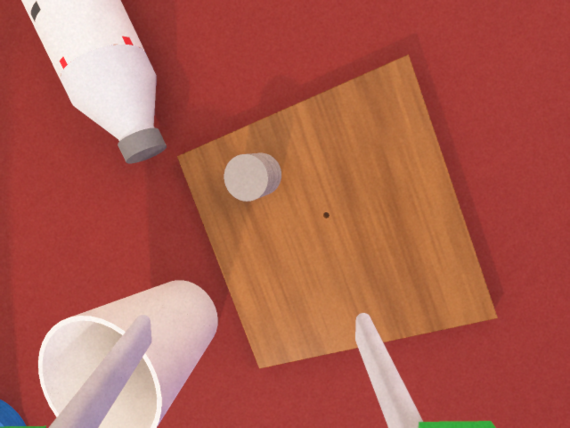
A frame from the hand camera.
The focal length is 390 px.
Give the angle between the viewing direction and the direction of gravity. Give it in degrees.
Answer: 19°
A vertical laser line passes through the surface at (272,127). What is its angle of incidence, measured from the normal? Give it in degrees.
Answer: 0°
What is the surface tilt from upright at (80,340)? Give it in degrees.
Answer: 8°
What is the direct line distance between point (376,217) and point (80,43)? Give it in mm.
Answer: 218 mm
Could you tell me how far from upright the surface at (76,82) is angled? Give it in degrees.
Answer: 80°
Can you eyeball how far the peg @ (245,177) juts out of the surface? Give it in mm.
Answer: 30 mm
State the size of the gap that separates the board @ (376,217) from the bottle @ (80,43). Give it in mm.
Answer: 10 mm
